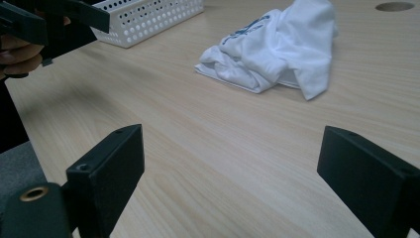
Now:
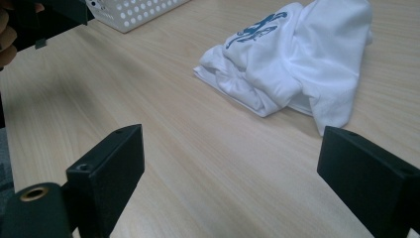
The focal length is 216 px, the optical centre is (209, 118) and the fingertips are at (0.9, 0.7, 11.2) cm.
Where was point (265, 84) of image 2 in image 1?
[258, 64]
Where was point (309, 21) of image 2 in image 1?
[287, 19]
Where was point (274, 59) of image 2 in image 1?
[263, 49]
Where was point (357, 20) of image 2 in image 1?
[323, 15]
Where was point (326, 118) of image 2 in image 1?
[309, 85]
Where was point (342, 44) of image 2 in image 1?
[315, 34]
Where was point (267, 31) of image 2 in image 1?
[255, 28]
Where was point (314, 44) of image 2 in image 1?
[293, 35]
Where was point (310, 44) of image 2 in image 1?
[290, 35]
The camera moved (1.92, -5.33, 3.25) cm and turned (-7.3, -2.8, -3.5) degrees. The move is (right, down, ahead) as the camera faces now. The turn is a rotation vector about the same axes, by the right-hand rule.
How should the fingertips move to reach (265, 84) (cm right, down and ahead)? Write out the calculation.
In image 1: (258, 64)
Lens distortion: small
With the camera's turn undone = (258, 64) rotated by (7.3, 2.8, 3.5) degrees = (276, 36)
Parallax in y = 36 − 84 = -48 px
Pixels from centre = 36 − 118 = -82 px
Depth = (focal length × move down − pixels from centre × move ahead) / parallax = (216 × (-5.33) − (-82) × 3.25) / (-48) = (-1151.28 − (-266.5)) / (-48) = -884.78 / (-48) = 18.4 cm
Right of the camera = (x − centre x) × depth / focal length = (265 − 209) × 18.4 / 216 = 4.8 cm
Down from the camera = (y − centre y) × depth / focal length = (84 − 118) × 18.4 / 216 = -2.9 cm
Offset = (right, down, depth) − fingertips = (4.8, -2.9, 18.4) − (0.9, 0.7, 11.2) = (3.9, -3.6, 7.2) cm
Between the fingers? no
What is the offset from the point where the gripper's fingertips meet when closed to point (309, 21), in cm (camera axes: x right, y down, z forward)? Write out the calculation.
In image 1: (287, 19)
Lens distortion: small
With the camera's turn undone = (287, 19) rotated by (7.3, 2.8, 3.5) degrees = (313, -13)
Parallax in y = -13 − 21 = -34 px
Pixels from centre = -13 − 118 = -131 px
Depth = (focal length × move down − pixels from centre × move ahead) / parallax = (216 × (-5.33) − (-131) × 3.25) / (-34) = (-1151.28 − (-425.75)) / (-34) = -725.53 / (-34) = 21.3 cm
Right of the camera = (x − centre x) × depth / focal length = (309 − 209) × 21.3 / 216 = 9.9 cm
Down from the camera = (y − centre y) × depth / focal length = (21 − 118) × 21.3 / 216 = -9.6 cm
Offset = (right, down, depth) − fingertips = (9.9, -9.6, 21.3) − (0.9, 0.7, 11.2) = (9.0, -10.3, 10.1) cm
Between the fingers? no
